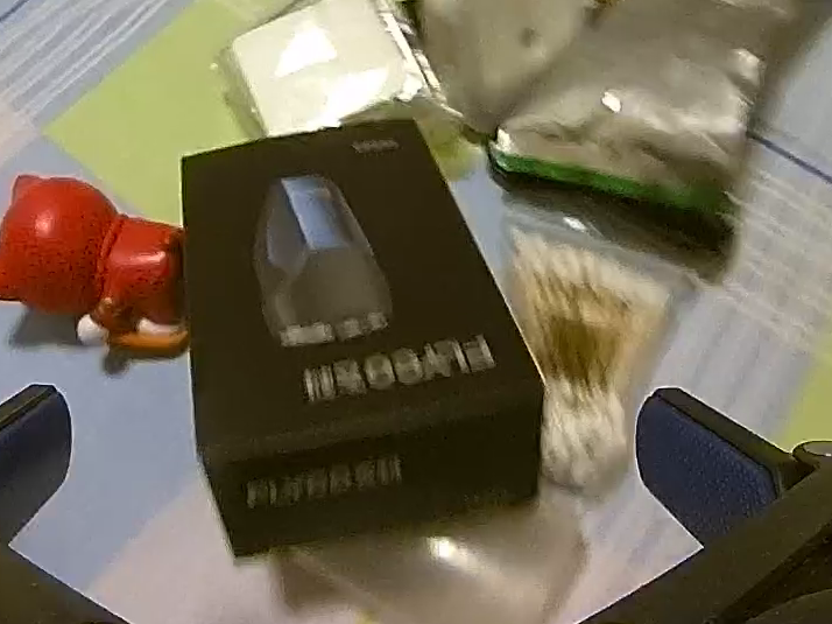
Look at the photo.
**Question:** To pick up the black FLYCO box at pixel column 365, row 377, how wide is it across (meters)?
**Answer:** 0.08 m

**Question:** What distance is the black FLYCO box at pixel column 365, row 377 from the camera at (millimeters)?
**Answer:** 193 mm

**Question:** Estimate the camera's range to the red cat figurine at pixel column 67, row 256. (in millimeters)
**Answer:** 265 mm

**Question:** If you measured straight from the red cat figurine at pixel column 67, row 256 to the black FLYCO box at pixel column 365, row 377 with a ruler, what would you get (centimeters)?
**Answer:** 12 cm

